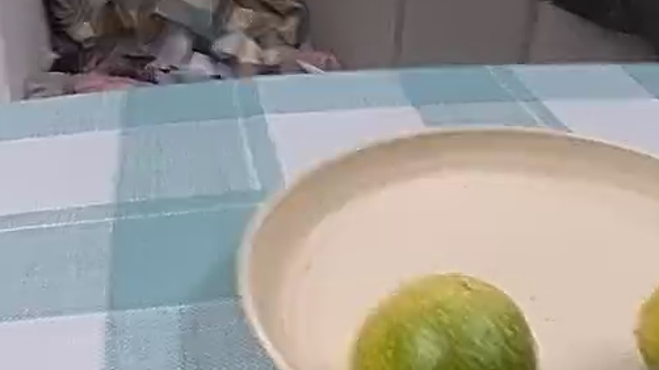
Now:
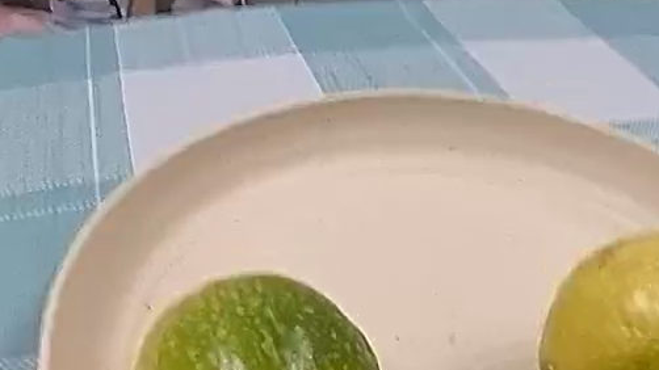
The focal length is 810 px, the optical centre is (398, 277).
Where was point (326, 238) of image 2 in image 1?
[440, 229]
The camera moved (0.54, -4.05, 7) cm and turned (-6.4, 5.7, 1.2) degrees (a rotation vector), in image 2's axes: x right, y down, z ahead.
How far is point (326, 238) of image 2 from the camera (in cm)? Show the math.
Match in image 1: (440, 229)
Lens distortion: small
Without the rotation = (440, 229) rotated by (6.4, -5.7, -1.2) degrees = (357, 137)
Shift in y = 137 − 238 = -101 px
Pixels from centre = 137 − 277 = -140 px
Depth = (focal length × move down − pixels from centre × move ahead) / shift = (810 × (-4.05) − (-140) × 7) / (-101) = (-3280.5 − (-980)) / (-101) = -2300.5 / (-101) = 22.8 cm
